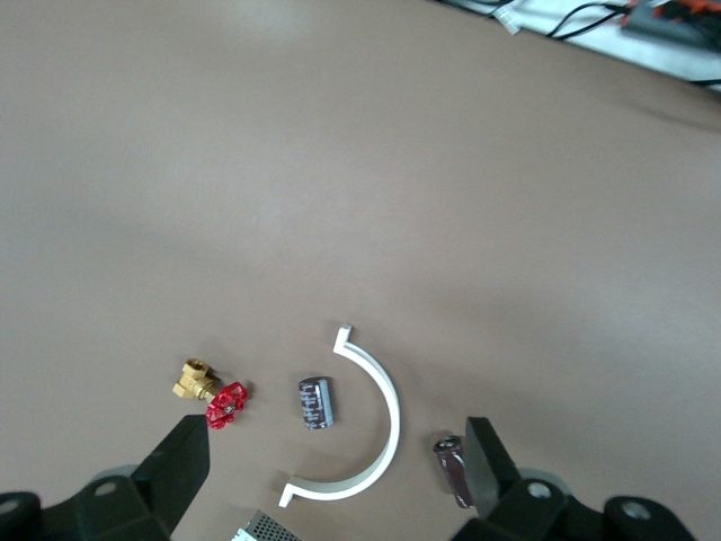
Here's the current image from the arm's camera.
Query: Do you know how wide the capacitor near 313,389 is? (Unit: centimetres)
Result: 3 cm
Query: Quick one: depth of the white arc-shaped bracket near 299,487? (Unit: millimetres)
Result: 446 mm
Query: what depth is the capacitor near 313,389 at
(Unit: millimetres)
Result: 435 mm
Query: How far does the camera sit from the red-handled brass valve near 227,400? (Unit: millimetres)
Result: 433 mm
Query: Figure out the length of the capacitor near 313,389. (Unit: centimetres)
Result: 5 cm
